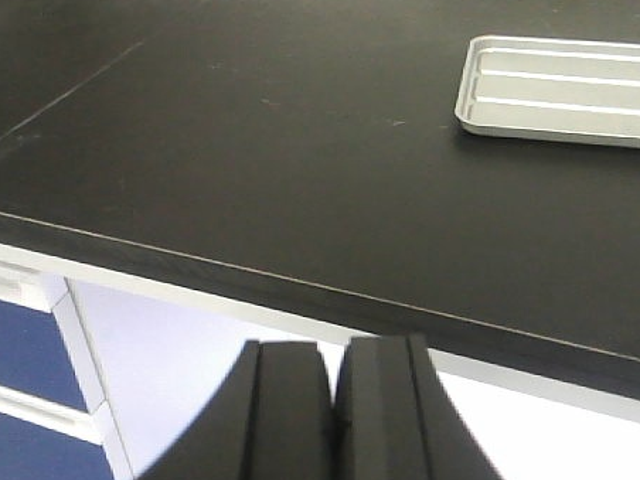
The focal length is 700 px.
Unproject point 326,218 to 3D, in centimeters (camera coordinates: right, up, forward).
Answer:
(0.4, 1.1, 38.2)

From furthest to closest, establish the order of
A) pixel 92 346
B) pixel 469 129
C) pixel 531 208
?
pixel 92 346
pixel 469 129
pixel 531 208

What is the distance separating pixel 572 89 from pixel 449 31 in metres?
0.136

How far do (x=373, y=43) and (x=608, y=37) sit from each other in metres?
0.189

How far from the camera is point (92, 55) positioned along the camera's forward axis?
57.2 centimetres

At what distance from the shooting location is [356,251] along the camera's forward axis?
359mm

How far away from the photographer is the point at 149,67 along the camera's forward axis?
54.8 centimetres

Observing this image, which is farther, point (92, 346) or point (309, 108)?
point (92, 346)

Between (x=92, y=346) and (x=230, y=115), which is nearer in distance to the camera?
(x=230, y=115)

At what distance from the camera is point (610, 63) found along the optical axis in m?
0.512

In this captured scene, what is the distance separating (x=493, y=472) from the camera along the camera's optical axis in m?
0.080

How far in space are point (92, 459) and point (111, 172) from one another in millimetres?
319

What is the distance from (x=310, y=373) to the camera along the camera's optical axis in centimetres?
10.4

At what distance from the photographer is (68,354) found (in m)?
0.538

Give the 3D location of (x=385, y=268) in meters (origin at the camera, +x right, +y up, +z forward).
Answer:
(0.033, -0.014, 0.347)

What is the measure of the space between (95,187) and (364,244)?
0.170m

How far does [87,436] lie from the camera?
2.014 feet

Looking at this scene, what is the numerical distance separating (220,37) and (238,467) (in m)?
0.555

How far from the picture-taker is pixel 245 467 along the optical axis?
0.081 metres

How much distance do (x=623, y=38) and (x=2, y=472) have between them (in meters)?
0.702

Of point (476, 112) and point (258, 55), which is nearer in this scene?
point (476, 112)

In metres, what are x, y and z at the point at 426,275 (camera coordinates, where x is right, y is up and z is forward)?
(0.053, -0.018, 0.341)

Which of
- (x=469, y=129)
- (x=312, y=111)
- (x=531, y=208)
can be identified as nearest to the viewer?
(x=531, y=208)
